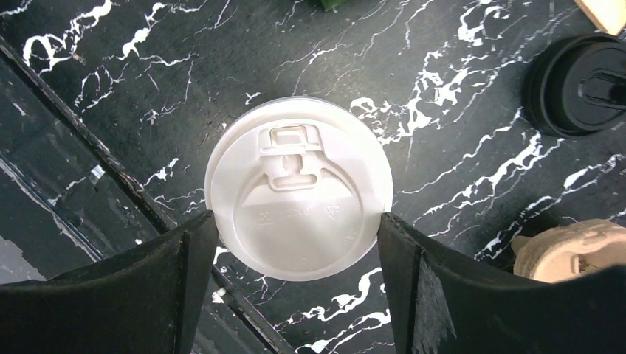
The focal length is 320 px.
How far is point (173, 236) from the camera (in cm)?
10.8
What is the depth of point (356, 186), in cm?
13.8
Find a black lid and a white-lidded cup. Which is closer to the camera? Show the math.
Black lid: at (574, 85), depth ≈ 26.3 cm
White-lidded cup: at (298, 184), depth ≈ 13.9 cm
Comparison: 13.9 < 26.3
Answer: white-lidded cup
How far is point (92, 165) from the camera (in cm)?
28.8
